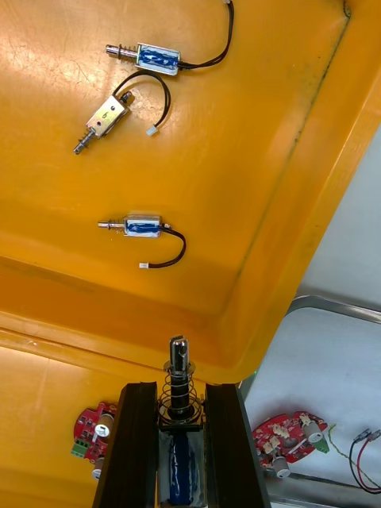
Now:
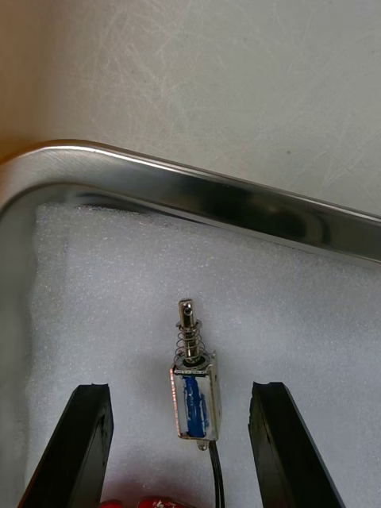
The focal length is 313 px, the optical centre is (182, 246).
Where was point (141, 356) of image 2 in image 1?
[301, 356]
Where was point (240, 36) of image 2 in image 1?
[356, 247]
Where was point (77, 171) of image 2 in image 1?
[315, 304]
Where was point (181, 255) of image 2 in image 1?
[324, 318]
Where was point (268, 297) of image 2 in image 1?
[353, 332]
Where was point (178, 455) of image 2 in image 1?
[307, 395]
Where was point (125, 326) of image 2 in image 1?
[297, 345]
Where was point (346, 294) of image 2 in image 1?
out of view
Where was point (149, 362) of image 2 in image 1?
[303, 358]
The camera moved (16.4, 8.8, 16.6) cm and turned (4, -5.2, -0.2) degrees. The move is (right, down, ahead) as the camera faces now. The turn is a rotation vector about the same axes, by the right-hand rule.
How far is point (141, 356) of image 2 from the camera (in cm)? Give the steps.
In image 1: (301, 356)
Lens distortion: small
Corrected for the turn = (301, 356) rotated by (-4, 5.2, 0.2) degrees = (338, 387)
Parallax in x = 338 - 141 = 197 px
Pixels from centre = 338 - 182 = 156 px
Depth = (focal length * move right - pixels from centre * move ahead) / parallax = (313 * 16.4 - 156 * 16.6) / 197 = (5133.2 - 2589.6) / 197 = 2543.6 / 197 = 12.9 cm
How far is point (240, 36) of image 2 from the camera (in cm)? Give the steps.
In image 1: (356, 247)
Lens distortion: small
Corrected for the turn = (356, 247) rotated by (-4, 5.2, 0.2) degrees = (396, 270)
Parallax in y = 270 - 36 = 234 px
Pixels from centre = 270 - 246 = 24 px
Depth = (focal length * move down - pixels from centre * move ahead) / parallax = (313 * 8.8 - 24 * 16.6) / 234 = (2754.4 - 398.4) / 234 = 2356 / 234 = 10.1 cm
